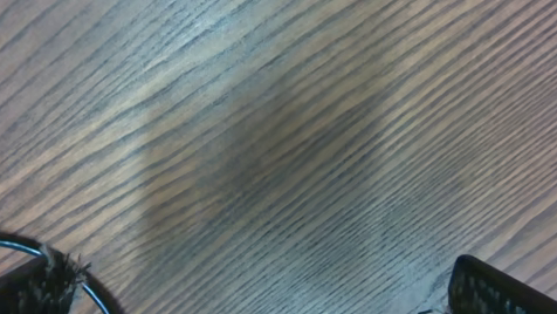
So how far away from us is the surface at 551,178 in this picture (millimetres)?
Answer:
190 millimetres
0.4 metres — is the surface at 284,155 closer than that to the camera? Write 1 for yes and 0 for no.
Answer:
1
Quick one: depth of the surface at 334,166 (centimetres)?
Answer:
18.2 centimetres
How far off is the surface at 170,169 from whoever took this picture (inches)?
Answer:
7.0 inches
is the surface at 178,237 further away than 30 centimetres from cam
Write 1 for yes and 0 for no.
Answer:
0
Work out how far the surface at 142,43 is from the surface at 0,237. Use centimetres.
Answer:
11.5 centimetres
